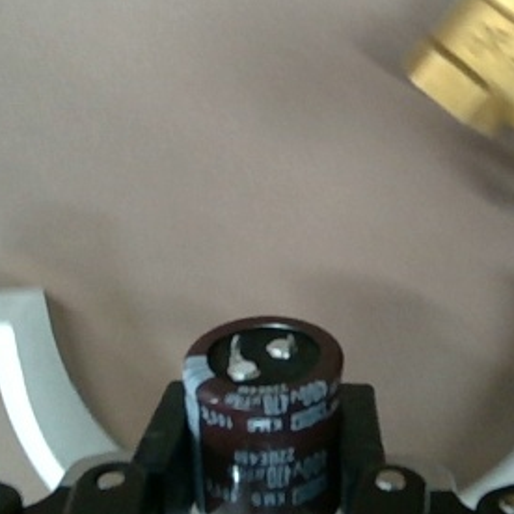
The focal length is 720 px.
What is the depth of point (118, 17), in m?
0.19
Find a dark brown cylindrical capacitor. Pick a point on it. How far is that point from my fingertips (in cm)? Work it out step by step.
Where the fingertips would meet: at (267, 449), depth ~ 16.4 cm
Dark brown cylindrical capacitor: at (263, 440), depth ~ 12.5 cm
Ahead = object depth - fingertip depth = 12.5 - 16.4 = -3.9 cm
Right of the fingertips ~ 0.2 cm
Down from the fingertips ~ -1.7 cm
Straight-line distance = sqrt(ahead**2 + right**2 + down**2) = sqrt((-3.9)**2 + 0.2**2 + (-1.7)**2) = 4.3 cm
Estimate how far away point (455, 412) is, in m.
0.20
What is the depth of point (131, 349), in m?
0.21
